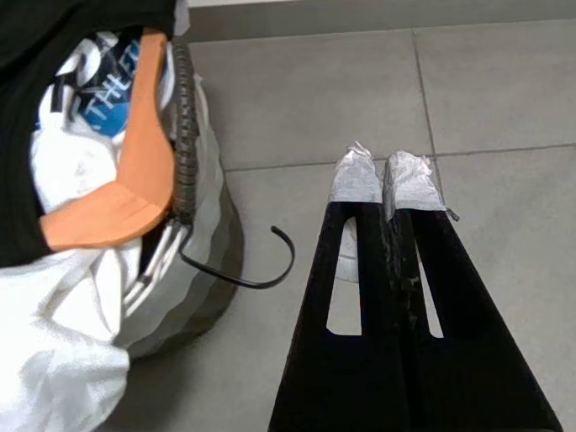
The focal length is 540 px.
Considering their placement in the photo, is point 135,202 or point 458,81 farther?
point 458,81

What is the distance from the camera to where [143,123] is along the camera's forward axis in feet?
1.291

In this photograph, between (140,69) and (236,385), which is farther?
(236,385)

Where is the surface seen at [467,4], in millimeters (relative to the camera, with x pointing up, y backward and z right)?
(324, -799, 276)

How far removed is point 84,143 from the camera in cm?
38.4

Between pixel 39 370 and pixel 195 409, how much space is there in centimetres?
36.6

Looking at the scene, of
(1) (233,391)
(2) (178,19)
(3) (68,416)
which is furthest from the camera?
(1) (233,391)

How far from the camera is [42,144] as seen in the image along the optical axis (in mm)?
378

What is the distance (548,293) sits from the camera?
67.7 centimetres

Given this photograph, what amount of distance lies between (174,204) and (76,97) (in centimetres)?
10.8

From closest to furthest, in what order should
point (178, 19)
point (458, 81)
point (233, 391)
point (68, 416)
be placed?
1. point (68, 416)
2. point (178, 19)
3. point (233, 391)
4. point (458, 81)

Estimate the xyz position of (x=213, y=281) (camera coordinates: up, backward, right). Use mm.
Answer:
(-66, -584, -75)

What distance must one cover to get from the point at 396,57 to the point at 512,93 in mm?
186

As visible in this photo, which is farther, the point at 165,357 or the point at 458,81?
the point at 458,81

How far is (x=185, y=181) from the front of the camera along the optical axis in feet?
1.221

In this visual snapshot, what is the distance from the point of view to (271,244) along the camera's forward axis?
29.26 inches

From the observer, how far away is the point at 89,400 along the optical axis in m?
0.376

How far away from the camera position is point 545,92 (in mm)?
783

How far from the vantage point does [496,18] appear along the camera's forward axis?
824 mm

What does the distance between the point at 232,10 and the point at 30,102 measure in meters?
0.498

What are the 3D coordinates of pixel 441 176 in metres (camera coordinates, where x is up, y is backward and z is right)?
(0.057, -0.749, 0.217)

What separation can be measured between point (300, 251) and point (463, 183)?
0.245 metres

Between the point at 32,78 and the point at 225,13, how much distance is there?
48.7 cm
